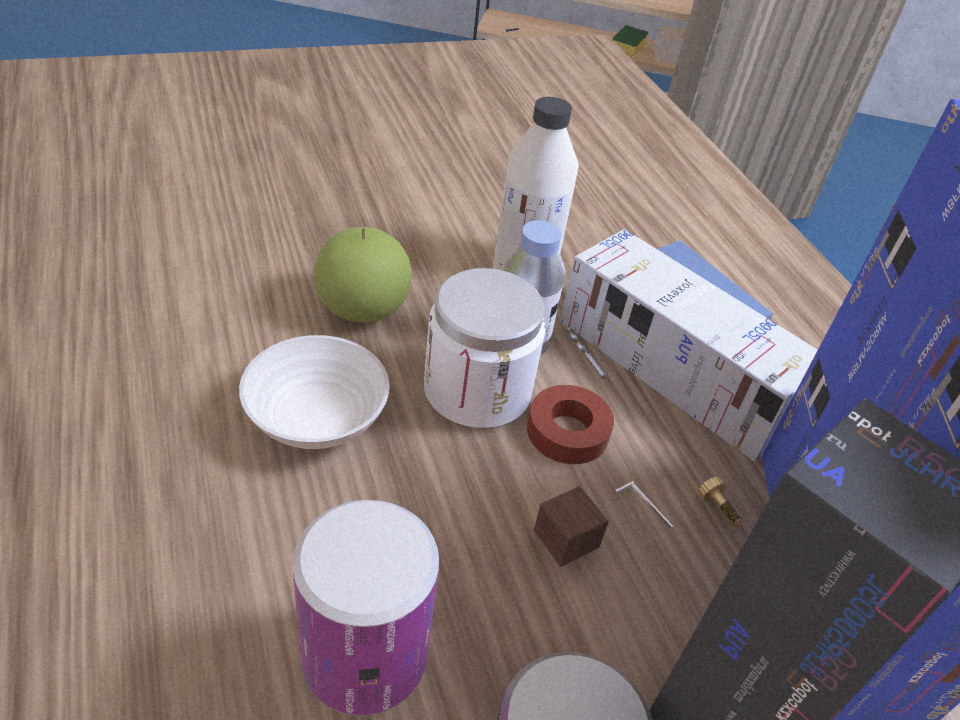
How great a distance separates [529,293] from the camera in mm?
615

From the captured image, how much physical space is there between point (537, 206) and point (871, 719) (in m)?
0.440

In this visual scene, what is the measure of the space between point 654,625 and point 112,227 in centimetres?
58.2

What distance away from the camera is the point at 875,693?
0.452m

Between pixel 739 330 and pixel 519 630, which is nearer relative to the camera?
pixel 519 630

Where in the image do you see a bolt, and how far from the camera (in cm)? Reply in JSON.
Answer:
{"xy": [715, 494], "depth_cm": 60.6}

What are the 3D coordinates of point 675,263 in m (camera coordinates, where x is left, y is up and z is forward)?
(-0.162, 0.080, 0.700)

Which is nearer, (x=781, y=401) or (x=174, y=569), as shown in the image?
(x=174, y=569)

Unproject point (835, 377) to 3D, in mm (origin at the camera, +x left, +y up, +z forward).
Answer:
(-227, -11, 539)

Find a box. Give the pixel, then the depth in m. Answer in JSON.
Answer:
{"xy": [686, 339], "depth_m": 0.643}

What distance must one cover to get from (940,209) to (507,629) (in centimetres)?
34.4

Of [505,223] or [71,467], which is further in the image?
[505,223]

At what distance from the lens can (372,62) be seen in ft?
3.488

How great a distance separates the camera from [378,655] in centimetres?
42.8

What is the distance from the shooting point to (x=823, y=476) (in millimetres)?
339

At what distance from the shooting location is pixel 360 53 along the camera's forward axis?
3.535 ft

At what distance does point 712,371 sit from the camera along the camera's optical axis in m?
0.638

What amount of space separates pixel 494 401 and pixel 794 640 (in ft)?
0.951

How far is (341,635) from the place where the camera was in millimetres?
413
